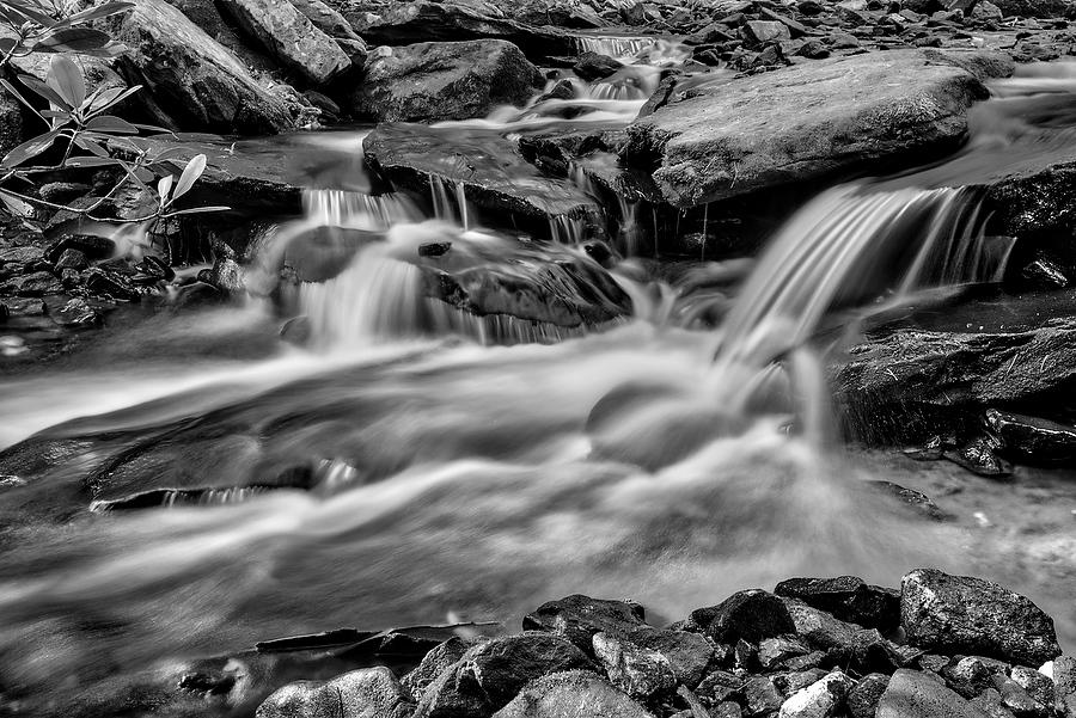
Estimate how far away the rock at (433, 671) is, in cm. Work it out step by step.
Opposite edges: (404, 693), (461, 637)
Physical size ~ 26.6 cm
Size in pixels = sqrt((461 - 404)**2 + (693 - 637)**2) = 80 px
Focal length ~ 770 px
Depth = focal length * physical size / size in pixels = 770 * 26.6 / 80 = 256.0 cm
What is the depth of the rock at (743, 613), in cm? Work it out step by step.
Opposite edges: (691, 627), (785, 604)
Physical size ~ 33.5 cm
Size in pixels = sqrt((785 - 691)**2 + (627 - 604)**2) = 97 px
Depth = focal length * physical size / size in pixels = 770 * 33.5 / 97 = 265.9 cm
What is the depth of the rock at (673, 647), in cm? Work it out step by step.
Opposite edges: (631, 632), (696, 685)
Physical size ~ 27.3 cm
Size in pixels = sqrt((696 - 631)**2 + (685 - 632)**2) = 84 px
Depth = focal length * physical size / size in pixels = 770 * 27.3 / 84 = 250.2 cm
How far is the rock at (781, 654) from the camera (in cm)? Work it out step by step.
Opposite edges: (761, 666), (808, 647)
Physical size ~ 16.9 cm
Size in pixels = sqrt((808 - 761)**2 + (666 - 647)**2) = 51 px
Depth = focal length * physical size / size in pixels = 770 * 16.9 / 51 = 255.2 cm
